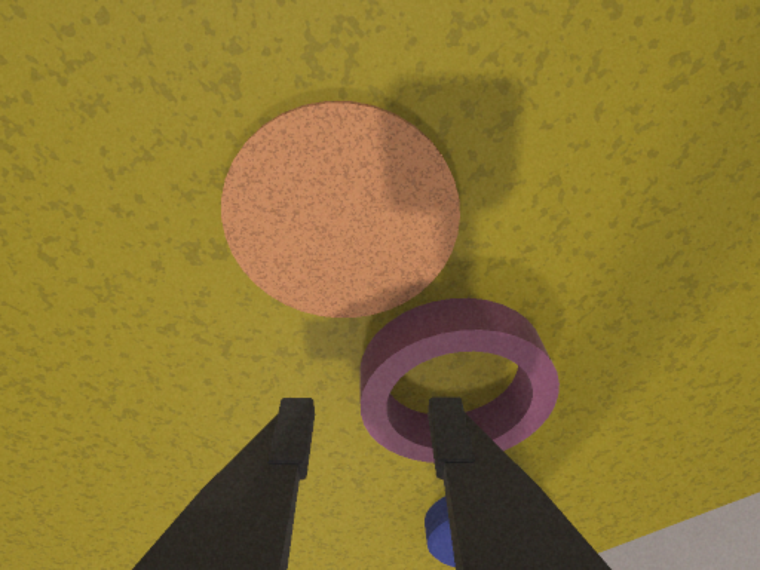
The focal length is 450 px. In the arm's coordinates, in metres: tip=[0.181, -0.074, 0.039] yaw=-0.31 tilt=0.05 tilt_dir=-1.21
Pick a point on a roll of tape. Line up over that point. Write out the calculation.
Roll of tape: at (453, 334)
Spot straight below the gripper: (364, 241)
Offset right in the picture ≈ 0.040 m
Offset up in the picture ≈ -0.039 m
Picture right, in the arm's axes = (cos(yaw), sin(yaw)) = (cos(-0.31), sin(-0.31)) = (0.952, -0.305)
Picture up, in the arm's axes = (-sin(yaw), cos(yaw)) = (0.305, 0.952)
Move = offset right × picture right + offset up × picture up = 0.040 × (0.952, -0.305) + (-0.039) × (0.305, 0.952) = (0.026, -0.049) m
New position = tip + move = (0.181, -0.074) + (0.026, -0.049) = (0.207, -0.123) m
Length of the move = √(0.026² + (-0.049)²) = 0.055 m
Lined up to begin with (within 0.02 m)? 0.055 ≥ 0.02, so no
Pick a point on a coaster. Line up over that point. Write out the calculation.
Coaster: at (340, 210)
Spot straight below the gripper: (364, 241)
Offset right in the picture ≈ -0.010 m
Offset up in the picture ≈ 0.015 m
Picture right, in the arm's axes = (cos(yaw), sin(yaw)) = (cos(-0.31), sin(-0.31)) = (0.952, -0.305)
Picture up, in the arm's axes = (-sin(yaw), cos(yaw)) = (0.305, 0.952)
Move = offset right × picture right + offset up × picture up = -0.010 × (0.952, -0.305) + 0.015 × (0.305, 0.952) = (-0.005, 0.017) m
New position = tip + move = (0.181, -0.074) + (-0.005, 0.017) = (0.176, -0.057) m
Length of the move = √((-0.005)² + 0.017²) = 0.018 m
Lined up to begin with (within 0.02 m)? 0.018 < 0.02, so yes
